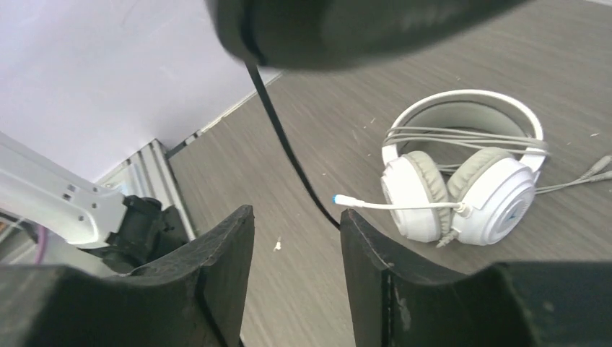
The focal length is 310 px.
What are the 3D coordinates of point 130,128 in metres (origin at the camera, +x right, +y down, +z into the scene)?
(-0.357, -0.102, 0.647)

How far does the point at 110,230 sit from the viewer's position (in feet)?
1.165

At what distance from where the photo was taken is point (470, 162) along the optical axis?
0.989 ft

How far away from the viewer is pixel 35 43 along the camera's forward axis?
0.488m

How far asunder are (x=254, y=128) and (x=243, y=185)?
0.412ft

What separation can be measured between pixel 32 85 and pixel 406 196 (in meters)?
0.617

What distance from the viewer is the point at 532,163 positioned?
0.321 metres

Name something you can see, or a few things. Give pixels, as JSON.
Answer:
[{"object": "black headset", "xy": [346, 28]}, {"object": "black cable", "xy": [285, 144]}]

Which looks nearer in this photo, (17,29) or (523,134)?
(523,134)

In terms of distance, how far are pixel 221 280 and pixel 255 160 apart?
466 millimetres

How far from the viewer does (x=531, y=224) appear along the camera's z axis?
0.344 m

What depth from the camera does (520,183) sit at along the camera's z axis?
0.285 metres

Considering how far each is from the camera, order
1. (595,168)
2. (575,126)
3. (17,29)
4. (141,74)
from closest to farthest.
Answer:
(595,168), (575,126), (17,29), (141,74)

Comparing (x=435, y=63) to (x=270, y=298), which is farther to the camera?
(x=435, y=63)

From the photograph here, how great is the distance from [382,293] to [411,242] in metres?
0.331

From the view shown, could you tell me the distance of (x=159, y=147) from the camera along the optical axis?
0.670 m

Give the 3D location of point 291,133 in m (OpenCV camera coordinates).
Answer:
(-0.019, -0.077, 0.552)

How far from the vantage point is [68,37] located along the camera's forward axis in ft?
1.653
